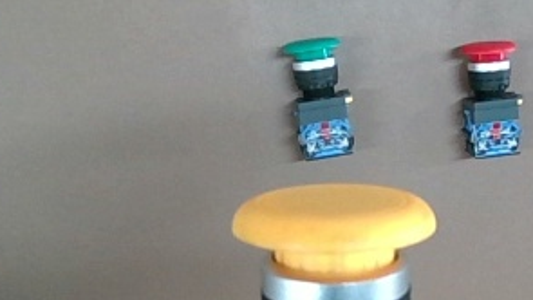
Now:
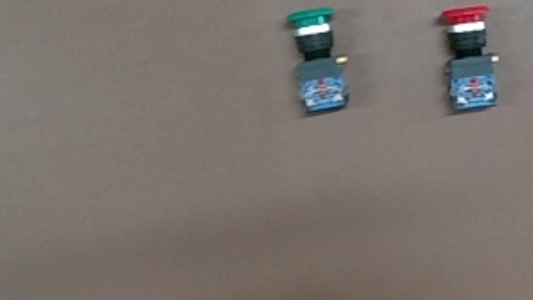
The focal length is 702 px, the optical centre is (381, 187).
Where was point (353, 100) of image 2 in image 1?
[357, 142]
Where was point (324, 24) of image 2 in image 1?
[329, 58]
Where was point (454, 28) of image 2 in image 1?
[476, 66]
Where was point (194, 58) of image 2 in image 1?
[166, 90]
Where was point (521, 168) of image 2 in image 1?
out of view
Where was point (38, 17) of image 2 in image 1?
out of view
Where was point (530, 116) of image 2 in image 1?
out of view
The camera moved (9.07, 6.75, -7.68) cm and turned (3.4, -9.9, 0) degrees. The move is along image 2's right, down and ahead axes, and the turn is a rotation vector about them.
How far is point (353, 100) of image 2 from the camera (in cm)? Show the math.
Match in image 1: (357, 142)
Lens distortion: small
Corrected for the turn = (357, 142) rotated by (-3.4, 9.9, 0) degrees = (479, 184)
Parallax in x = 479 - 353 = 126 px
Pixels from centre = 479 - 381 = 98 px
Depth = (focal length * move right - pixels from centre * move ahead) / parallax = (702 * 9.07 - 98 * (-7.68)) / 126 = (6367.14 - (-752.64)) / 126 = 7119.78 / 126 = 56.5 cm
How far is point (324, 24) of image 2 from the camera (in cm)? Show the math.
Match in image 1: (329, 58)
Lens distortion: small
Corrected for the turn = (329, 58) rotated by (-3.4, 9.9, 0) degrees = (451, 101)
Parallax in x = 451 - 324 = 127 px
Pixels from centre = 451 - 381 = 70 px
Depth = (focal length * move right - pixels from centre * move ahead) / parallax = (702 * 9.07 - 70 * (-7.68)) / 127 = (6367.14 - (-537.6)) / 127 = 6904.74 / 127 = 54.4 cm
